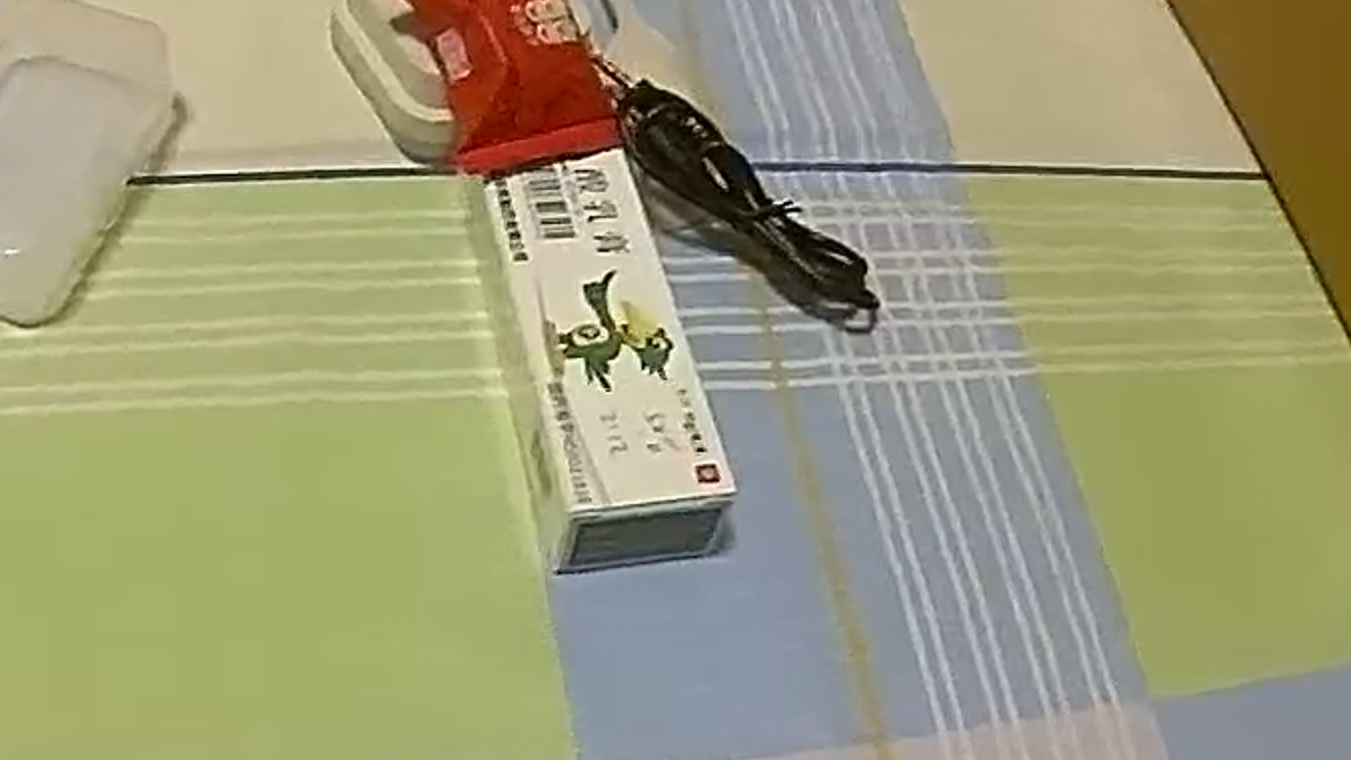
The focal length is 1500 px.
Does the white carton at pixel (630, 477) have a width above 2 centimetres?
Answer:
yes
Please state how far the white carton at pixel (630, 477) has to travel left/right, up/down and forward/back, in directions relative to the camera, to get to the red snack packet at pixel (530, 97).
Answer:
left by 2.2 centimetres, then up by 9.7 centimetres, then forward by 4.1 centimetres
